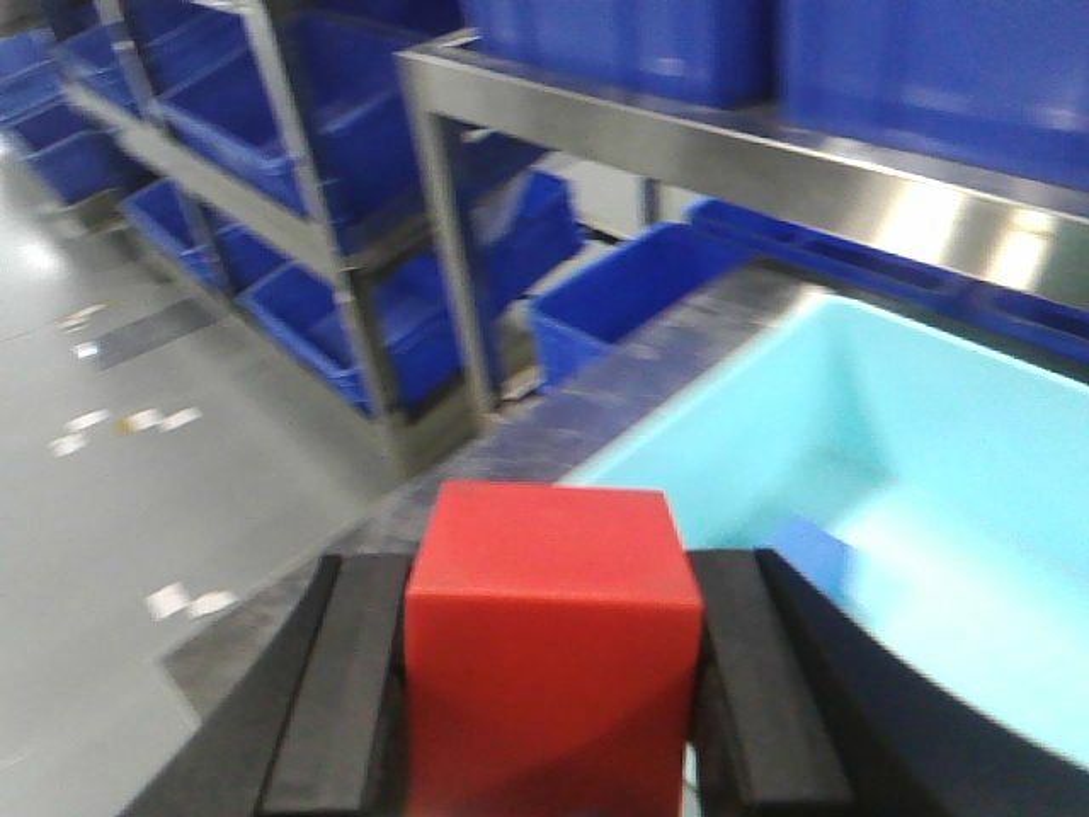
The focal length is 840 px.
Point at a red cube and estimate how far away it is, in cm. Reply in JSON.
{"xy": [553, 608], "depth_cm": 9.0}
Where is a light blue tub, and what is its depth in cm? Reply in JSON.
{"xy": [931, 450], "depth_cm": 44.2}
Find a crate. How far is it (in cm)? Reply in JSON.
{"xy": [962, 80], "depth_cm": 53.8}
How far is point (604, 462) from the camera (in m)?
0.370
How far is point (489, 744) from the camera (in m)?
0.097
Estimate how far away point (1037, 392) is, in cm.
38.1
